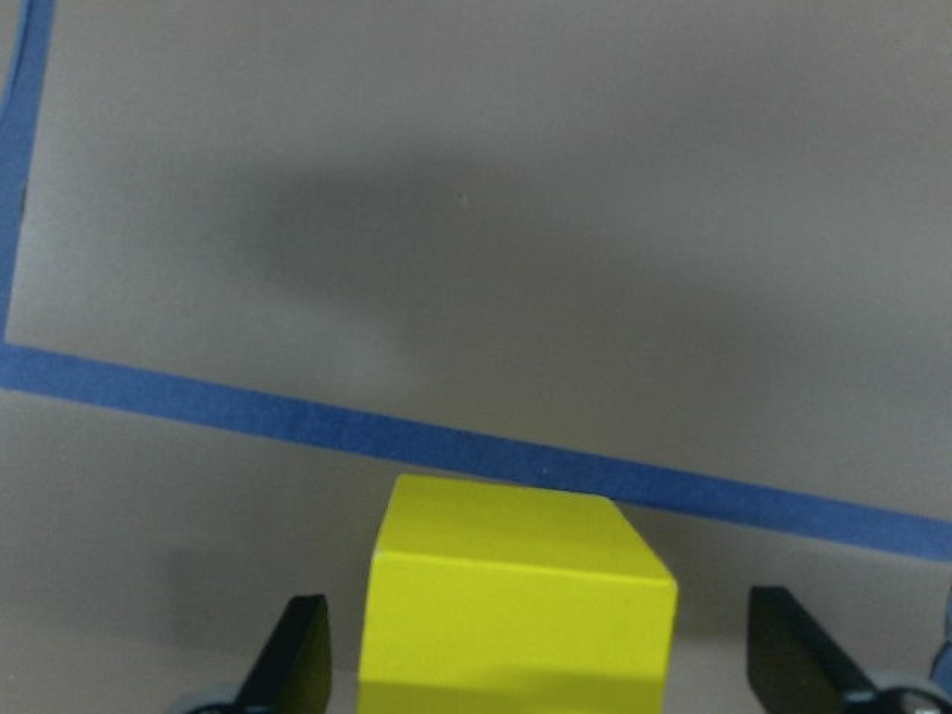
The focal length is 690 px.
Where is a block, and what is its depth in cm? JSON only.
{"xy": [516, 598], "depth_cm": 10.9}
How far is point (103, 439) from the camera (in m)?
0.160
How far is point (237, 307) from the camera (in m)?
0.159
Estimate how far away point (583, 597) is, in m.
0.110
